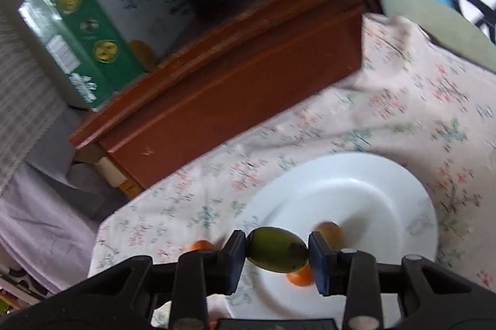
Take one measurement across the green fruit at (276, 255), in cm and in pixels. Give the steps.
Real size ≈ 2.1 cm
Opposite edges: (273, 271), (281, 229)
Size in the image = √((281 - 273)² + (271 - 229)²) = 43 px
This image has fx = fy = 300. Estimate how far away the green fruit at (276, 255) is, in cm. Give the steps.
Distance = focal length × real size / size in the image = 300 × 2.1 / 43 = 14.7 cm
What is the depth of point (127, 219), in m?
0.457
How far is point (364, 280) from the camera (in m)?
0.076
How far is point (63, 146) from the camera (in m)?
0.553
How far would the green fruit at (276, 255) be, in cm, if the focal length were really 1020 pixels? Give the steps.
Distance = focal length × real size / size in the image = 1020 × 2.1 / 43 = 49.8 cm
